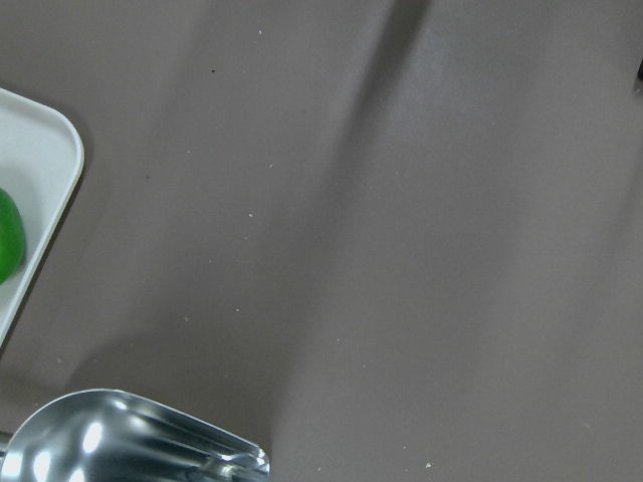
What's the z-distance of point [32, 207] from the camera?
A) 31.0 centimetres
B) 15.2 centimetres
A)
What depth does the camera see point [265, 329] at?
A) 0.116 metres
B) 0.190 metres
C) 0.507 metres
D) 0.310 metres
D)
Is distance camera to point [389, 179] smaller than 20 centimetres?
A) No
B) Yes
A)
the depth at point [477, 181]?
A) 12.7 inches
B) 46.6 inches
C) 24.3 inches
A)
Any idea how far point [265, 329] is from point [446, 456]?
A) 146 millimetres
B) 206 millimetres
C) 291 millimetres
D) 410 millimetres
A)
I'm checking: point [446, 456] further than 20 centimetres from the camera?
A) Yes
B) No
A)
